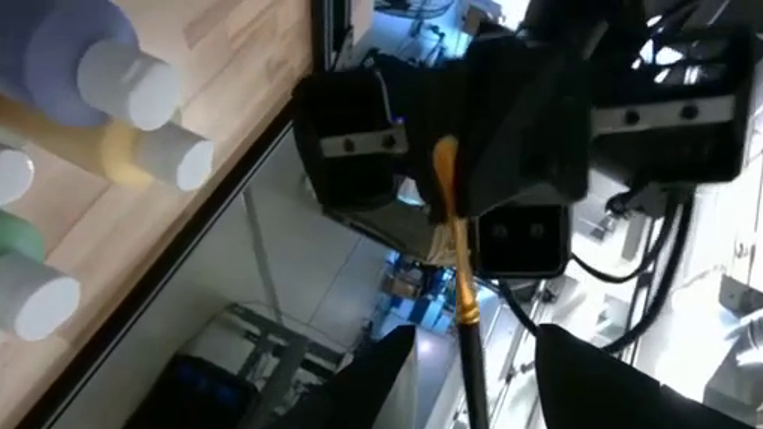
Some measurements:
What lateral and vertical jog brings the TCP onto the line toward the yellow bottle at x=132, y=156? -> Roughly 15 cm left and 3 cm up.
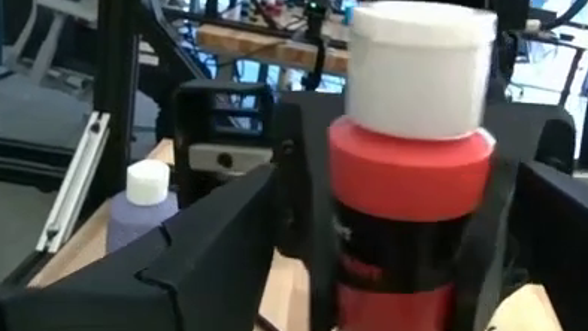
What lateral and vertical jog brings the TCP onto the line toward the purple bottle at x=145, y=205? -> Roughly 16 cm left and 12 cm down.
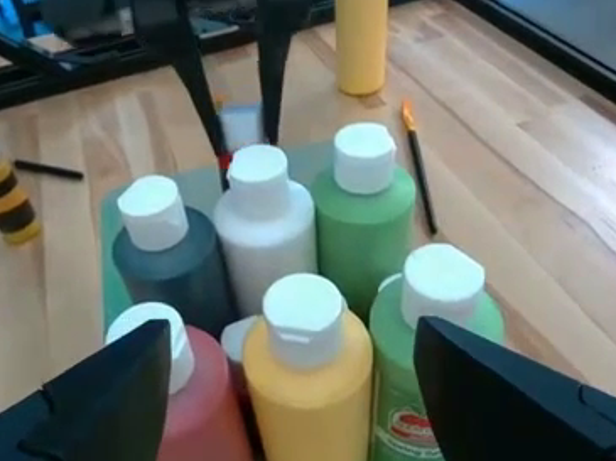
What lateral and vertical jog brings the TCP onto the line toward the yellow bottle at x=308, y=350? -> Roughly 1 cm right and 4 cm down.
